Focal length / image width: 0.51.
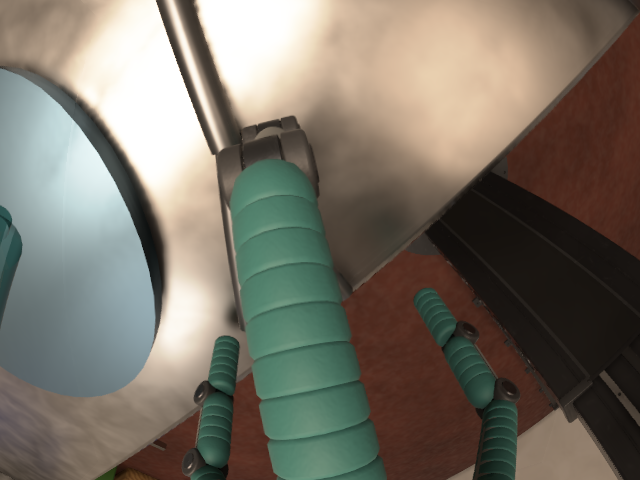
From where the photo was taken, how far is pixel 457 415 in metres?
1.83

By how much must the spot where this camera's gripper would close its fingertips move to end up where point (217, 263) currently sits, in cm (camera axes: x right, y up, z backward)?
(-5.4, 0.5, -0.4)

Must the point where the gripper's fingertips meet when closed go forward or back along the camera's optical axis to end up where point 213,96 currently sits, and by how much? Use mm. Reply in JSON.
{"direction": "back", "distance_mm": 48}

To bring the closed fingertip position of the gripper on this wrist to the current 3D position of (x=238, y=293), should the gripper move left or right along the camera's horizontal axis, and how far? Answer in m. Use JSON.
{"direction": "left", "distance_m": 0.040}

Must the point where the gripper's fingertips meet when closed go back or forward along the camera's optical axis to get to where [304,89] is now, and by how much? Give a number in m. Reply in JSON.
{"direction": "back", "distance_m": 0.031}

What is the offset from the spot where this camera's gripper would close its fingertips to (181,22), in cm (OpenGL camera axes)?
(-5.5, 11.1, 6.5)

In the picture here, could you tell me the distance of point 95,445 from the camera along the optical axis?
0.27 m

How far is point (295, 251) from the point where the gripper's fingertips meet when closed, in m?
0.13

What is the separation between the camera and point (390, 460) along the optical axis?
201.7 centimetres

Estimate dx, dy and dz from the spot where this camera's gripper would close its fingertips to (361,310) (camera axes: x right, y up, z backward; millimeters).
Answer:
(173, -269, -1132)

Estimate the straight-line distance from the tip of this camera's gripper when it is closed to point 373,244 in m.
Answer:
0.04

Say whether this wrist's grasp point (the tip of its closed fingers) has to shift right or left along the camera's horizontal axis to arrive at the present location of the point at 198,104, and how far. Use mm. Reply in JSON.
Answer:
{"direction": "left", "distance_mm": 49}

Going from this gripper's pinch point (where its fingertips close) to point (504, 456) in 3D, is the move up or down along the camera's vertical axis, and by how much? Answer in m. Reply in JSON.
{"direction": "down", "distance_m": 0.058}

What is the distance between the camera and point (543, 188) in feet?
3.79

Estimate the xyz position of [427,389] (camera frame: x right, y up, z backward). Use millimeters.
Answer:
(598, -831, -1630)

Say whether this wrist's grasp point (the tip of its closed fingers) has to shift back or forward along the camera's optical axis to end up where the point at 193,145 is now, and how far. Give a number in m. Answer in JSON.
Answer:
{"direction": "back", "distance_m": 0.026}

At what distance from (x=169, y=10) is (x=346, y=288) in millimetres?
168

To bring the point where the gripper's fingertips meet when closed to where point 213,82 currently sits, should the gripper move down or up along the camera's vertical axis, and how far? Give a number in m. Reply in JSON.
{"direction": "up", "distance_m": 0.086}
